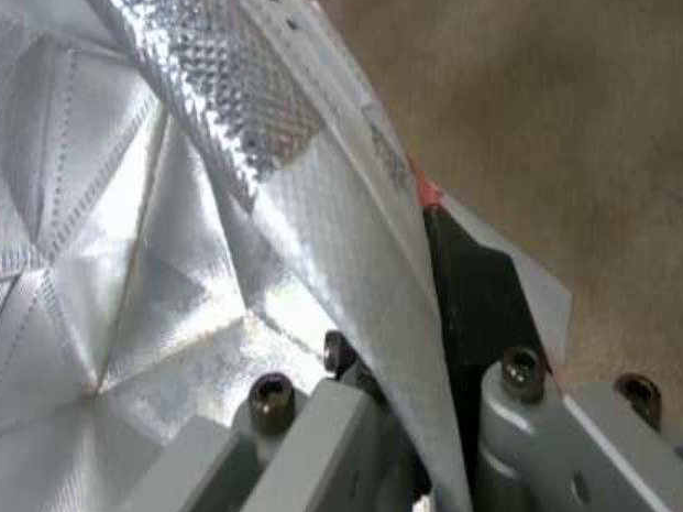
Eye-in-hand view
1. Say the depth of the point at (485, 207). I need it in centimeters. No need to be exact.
82 cm
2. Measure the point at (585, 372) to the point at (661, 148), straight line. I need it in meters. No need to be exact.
0.30 m
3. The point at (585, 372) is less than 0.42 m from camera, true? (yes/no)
no
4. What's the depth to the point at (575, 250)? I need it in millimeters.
751 mm
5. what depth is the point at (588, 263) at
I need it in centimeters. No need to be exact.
74 cm
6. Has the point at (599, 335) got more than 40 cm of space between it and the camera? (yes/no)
yes
